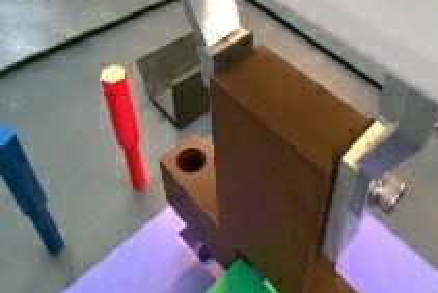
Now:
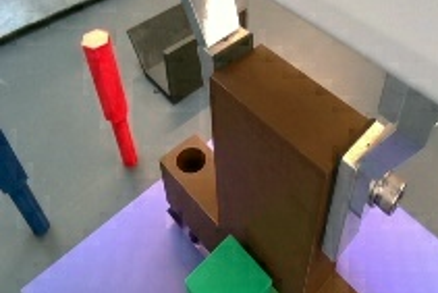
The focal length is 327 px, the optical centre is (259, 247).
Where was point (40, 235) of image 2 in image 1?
[55, 254]
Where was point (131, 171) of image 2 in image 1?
[142, 194]
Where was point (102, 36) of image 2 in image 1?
[119, 71]
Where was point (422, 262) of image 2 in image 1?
[411, 283]
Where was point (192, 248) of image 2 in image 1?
[202, 268]
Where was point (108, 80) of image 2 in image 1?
[123, 111]
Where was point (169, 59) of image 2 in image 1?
[176, 89]
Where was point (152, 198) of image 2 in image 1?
[164, 222]
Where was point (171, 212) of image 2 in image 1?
[182, 235]
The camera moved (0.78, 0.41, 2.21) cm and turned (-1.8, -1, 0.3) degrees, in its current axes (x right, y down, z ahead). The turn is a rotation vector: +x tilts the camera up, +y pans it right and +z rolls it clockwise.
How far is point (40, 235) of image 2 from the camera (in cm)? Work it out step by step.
Same point in image 1: (55, 254)
Lens distortion: small
With the camera's turn undone = (55, 254) rotated by (1.8, 1, -0.3) degrees = (63, 245)
Shift in x = 63 - 40 = 23 px
Pixels from centre = 63 - 259 = -196 px
Depth = (focal length · move right - pixels from centre · move ahead) / shift = (327 · 0.78 - (-196) · 2.21) / 23 = (255.06 - (-433.16)) / 23 = 688.22 / 23 = 29.9 cm
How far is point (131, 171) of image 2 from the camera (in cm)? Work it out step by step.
Same point in image 1: (142, 194)
Lens distortion: small, but non-square pixels can throw off triangulation
Estimated depth ≈ 33.4 cm
